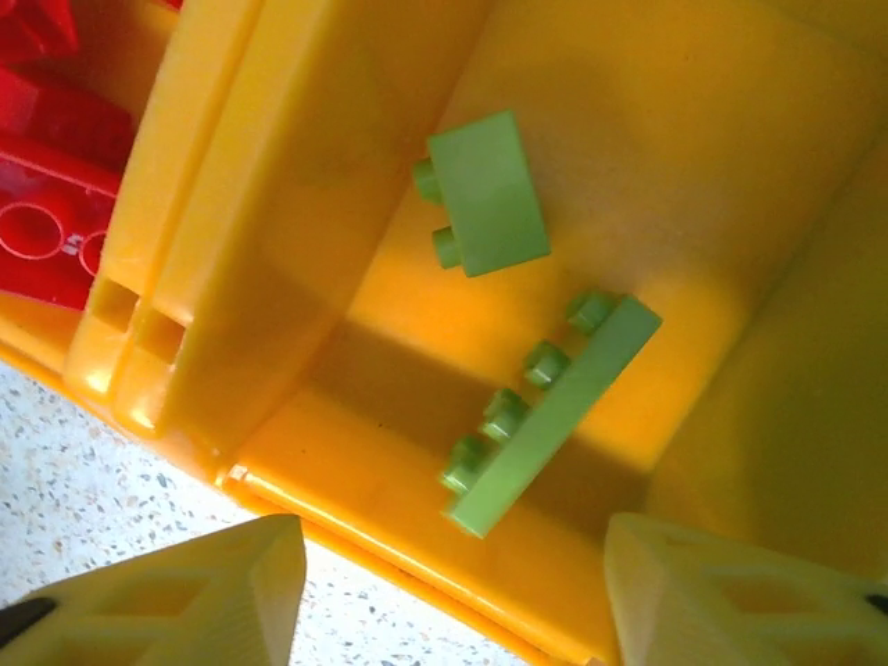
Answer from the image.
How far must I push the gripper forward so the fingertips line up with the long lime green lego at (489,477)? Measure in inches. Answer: 1.1 inches in the pointing direction.
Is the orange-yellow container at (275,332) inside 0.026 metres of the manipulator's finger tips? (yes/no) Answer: No.
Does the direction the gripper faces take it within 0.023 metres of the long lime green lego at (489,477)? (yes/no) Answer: Yes.
